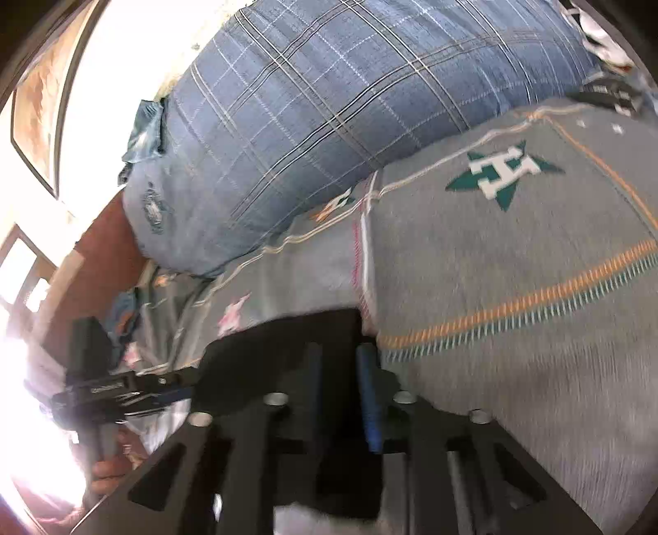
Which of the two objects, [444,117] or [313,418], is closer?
[313,418]

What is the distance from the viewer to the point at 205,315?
1.590 feet

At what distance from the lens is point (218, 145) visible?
16.00 inches

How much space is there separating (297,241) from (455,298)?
0.850 ft

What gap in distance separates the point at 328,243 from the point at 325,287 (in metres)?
0.068

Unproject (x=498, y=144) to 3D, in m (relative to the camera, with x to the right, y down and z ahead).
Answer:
(0.165, -0.140, 0.190)

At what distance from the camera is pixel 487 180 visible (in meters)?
0.175

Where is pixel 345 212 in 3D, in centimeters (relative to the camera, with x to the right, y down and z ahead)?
(1.2, -9.0, 31.9)

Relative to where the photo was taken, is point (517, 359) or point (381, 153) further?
point (381, 153)

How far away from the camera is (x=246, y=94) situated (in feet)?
1.098

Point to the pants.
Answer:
[267,350]

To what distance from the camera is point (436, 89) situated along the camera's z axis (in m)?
0.257

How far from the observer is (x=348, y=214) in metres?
0.306

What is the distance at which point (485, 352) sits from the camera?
0.116 m

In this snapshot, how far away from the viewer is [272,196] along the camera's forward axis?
442mm

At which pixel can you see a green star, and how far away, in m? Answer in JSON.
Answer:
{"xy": [502, 173], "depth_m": 0.168}

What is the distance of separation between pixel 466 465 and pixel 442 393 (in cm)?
6.7

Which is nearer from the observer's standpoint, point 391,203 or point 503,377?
point 503,377

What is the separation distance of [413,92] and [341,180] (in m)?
0.189
